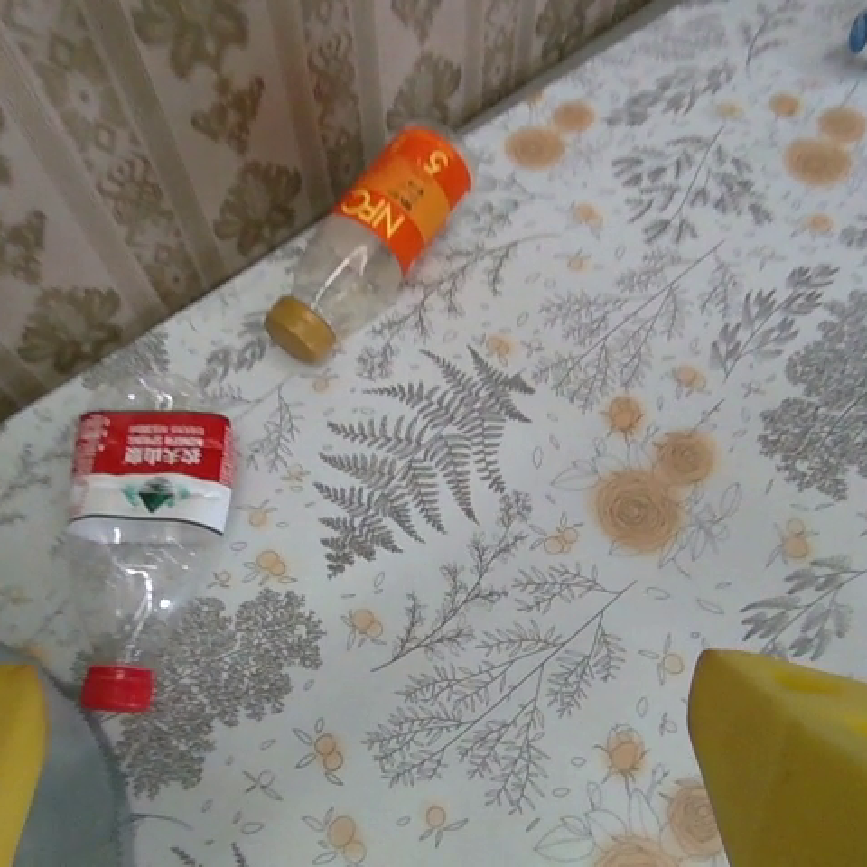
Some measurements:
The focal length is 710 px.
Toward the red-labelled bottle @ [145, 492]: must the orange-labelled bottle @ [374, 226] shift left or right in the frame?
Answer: Left
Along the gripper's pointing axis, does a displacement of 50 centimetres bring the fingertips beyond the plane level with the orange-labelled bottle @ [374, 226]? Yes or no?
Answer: Yes
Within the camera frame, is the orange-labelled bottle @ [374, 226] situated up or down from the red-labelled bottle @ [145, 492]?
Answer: Up
